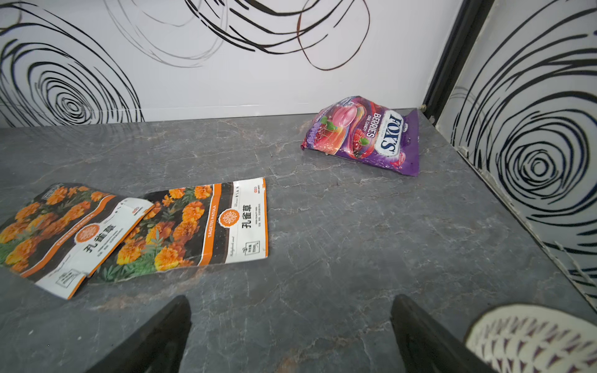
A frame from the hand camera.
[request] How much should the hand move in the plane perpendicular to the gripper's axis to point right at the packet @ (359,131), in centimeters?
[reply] Right: 9.8cm, up: 1.6cm.
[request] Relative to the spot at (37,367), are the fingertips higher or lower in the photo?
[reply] Higher.
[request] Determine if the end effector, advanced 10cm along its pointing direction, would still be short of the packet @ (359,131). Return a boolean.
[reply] True
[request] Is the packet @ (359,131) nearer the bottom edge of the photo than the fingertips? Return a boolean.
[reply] False.
